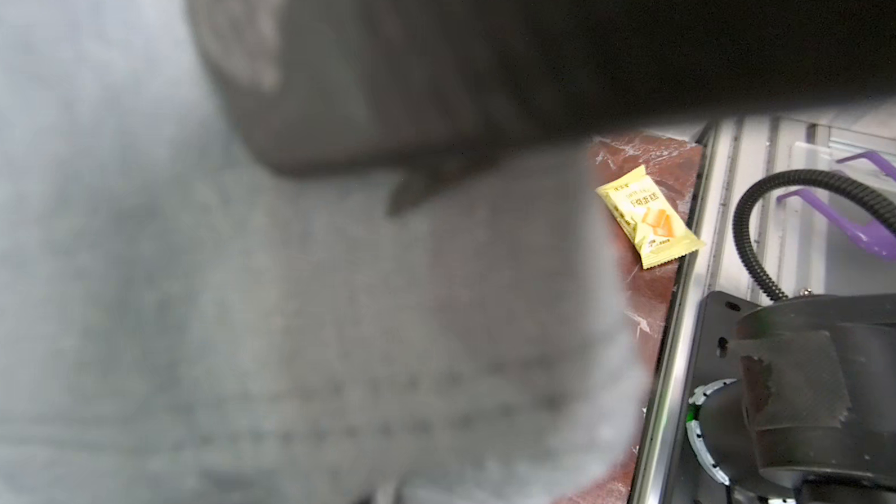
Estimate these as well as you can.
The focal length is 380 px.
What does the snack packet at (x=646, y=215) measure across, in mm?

48

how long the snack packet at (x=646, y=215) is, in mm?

82

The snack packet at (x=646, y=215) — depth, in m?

0.336

